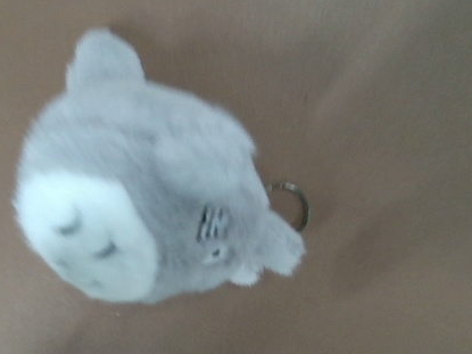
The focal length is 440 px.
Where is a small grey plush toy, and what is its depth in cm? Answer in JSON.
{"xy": [142, 203], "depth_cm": 13.4}
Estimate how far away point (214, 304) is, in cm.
21.1
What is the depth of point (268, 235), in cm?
16.7
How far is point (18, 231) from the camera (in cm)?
22.3
